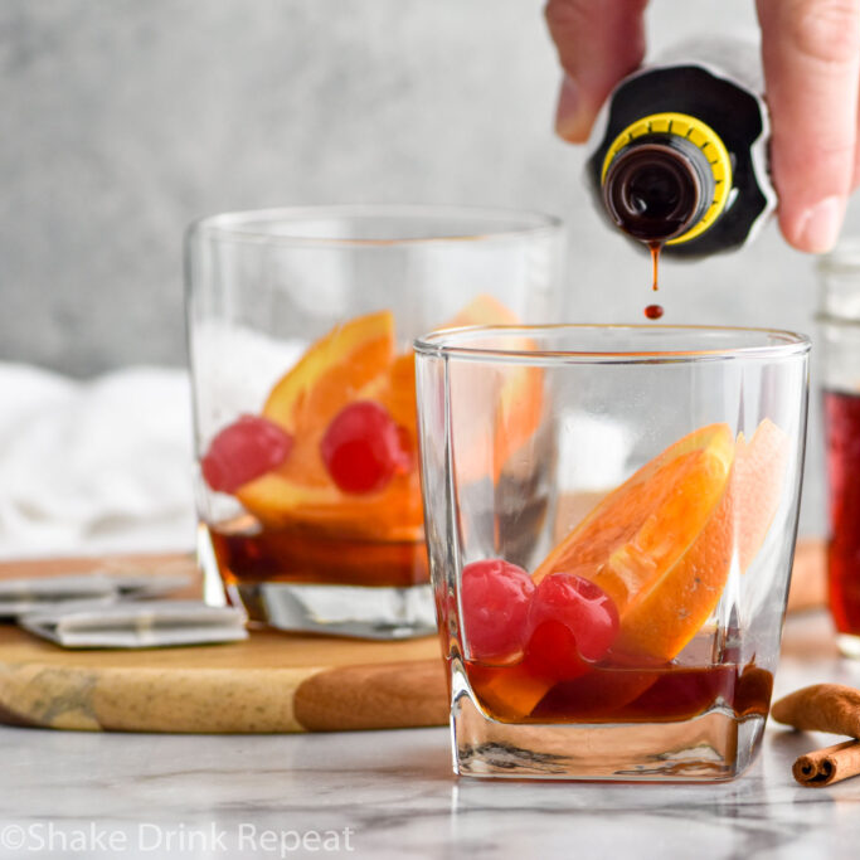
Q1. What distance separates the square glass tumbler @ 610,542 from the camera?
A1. 0.521 m

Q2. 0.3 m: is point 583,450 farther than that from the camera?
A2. yep

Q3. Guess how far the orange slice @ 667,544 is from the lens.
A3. 0.517 m

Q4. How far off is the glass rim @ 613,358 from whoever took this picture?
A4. 0.513 m

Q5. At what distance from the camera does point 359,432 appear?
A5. 0.619 m

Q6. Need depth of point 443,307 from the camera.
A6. 0.627 m

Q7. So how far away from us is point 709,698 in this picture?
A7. 0.523 m

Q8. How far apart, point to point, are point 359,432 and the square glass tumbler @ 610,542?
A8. 0.121 m

